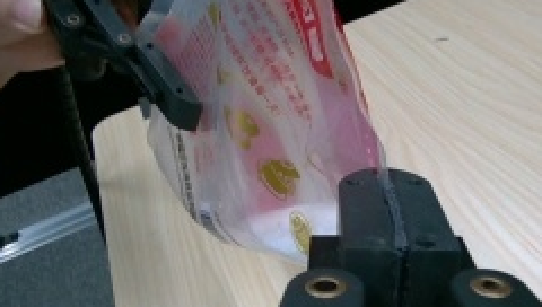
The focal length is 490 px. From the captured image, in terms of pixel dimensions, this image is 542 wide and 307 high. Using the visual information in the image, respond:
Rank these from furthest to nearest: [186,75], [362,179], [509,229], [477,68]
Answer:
[477,68] > [509,229] > [186,75] > [362,179]

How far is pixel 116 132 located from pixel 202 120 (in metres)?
0.339

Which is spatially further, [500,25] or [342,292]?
[500,25]

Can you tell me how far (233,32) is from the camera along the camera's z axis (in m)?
0.173

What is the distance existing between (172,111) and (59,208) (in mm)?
1385

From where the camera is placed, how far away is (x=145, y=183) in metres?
0.464

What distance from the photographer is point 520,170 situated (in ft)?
1.154

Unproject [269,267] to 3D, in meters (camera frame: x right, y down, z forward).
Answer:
(0.000, 0.081, 0.350)

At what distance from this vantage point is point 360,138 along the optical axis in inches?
4.38

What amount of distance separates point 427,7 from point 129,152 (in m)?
0.378

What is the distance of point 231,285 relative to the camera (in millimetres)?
348

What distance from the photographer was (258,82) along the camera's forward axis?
170 millimetres

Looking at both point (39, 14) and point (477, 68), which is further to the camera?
point (477, 68)

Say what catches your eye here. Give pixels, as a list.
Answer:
- pouch (269, 77)

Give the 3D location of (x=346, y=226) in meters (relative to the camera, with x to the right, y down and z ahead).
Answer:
(0.013, 0.013, 0.085)

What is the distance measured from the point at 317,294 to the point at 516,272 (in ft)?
0.890

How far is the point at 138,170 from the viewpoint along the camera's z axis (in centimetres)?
48.2

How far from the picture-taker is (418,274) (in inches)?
3.01
